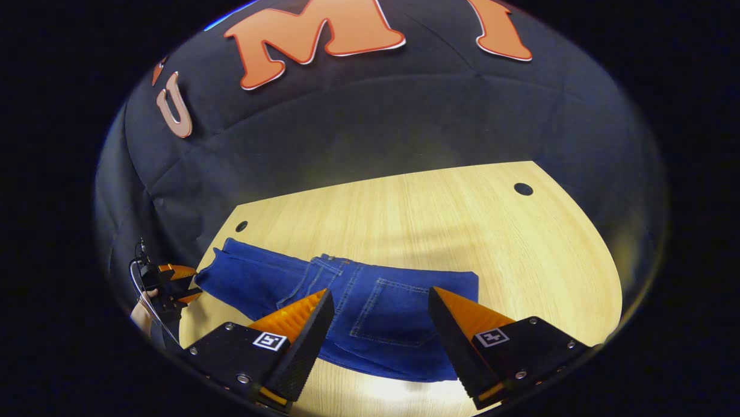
Which is the more distant of point (309, 169) and point (456, 312)?
Answer:
point (309, 169)
What is the depth value of point (387, 249)? (Unit: inches)
Answer:
14.8 inches
Can you tell if point (350, 272) is more than 20 inches away from the camera?
Answer:
nope
Report the depth value at point (530, 195). (Unit: inches)
Answer:
14.5 inches
what depth is point (427, 129) at
(Unit: inches)
Answer:
16.8 inches
From the camera, how far is point (370, 117)? (Unit: inches)
Answer:
16.1 inches
